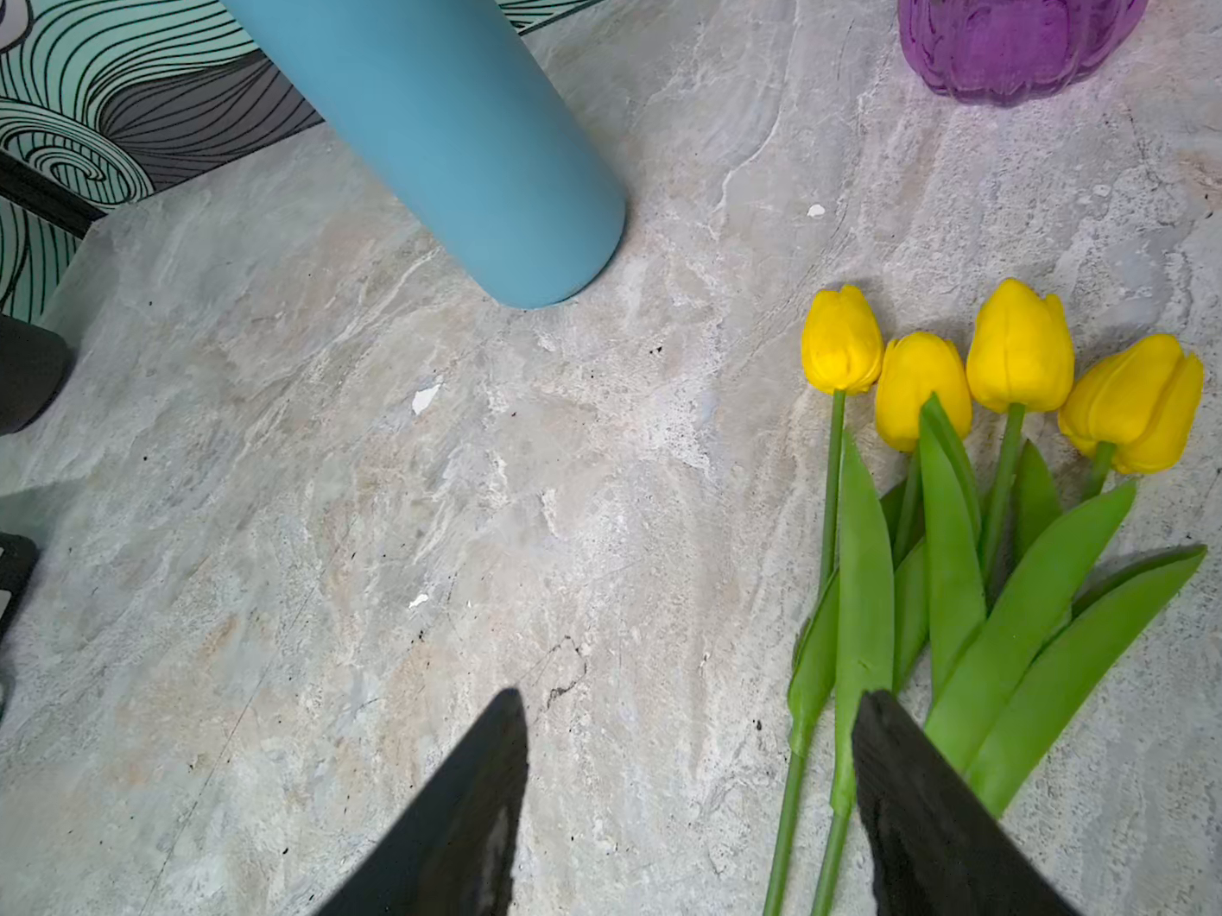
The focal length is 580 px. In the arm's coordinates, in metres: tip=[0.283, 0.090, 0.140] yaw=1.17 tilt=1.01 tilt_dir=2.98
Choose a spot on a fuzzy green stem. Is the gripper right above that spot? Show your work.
Fuzzy green stem: at (1016, 410)
Going straight down, the gripper lands at: (820, 730)
Gap right in the image ≈ 0.084 m
Gap up in the image ≈ 0.096 m
Image right, in the arm's axes = (cos(yaw), sin(yaw)) = (cos(1.17), sin(1.17)) = (0.390, 0.921)
Image up, in the arm's axes = (-sin(yaw), cos(yaw)) = (-0.921, 0.390)
Move = gap right * image right + gap up * image up = 0.084 * (0.390, 0.921) + 0.096 * (-0.921, 0.390) = (-0.056, 0.115) m
Target = tip + move = (0.283, 0.090) + (-0.056, 0.115) = (0.227, 0.205) m
Length of the move = sqrt((-0.056)^2 + 0.115^2) = 0.128 m
Lined up (within 0.02 m)? 0.128 >= 0.02, so no
